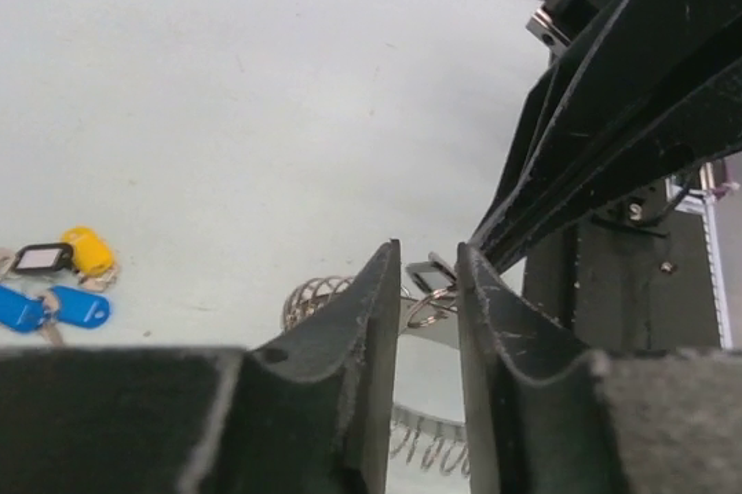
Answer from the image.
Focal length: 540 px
gripper lateral delta to the black-rimmed key tag @ [37, 259] = Left 27.1 centimetres.
the black-rimmed key tag @ [37, 259] z distance from camera = 36.8 centimetres.
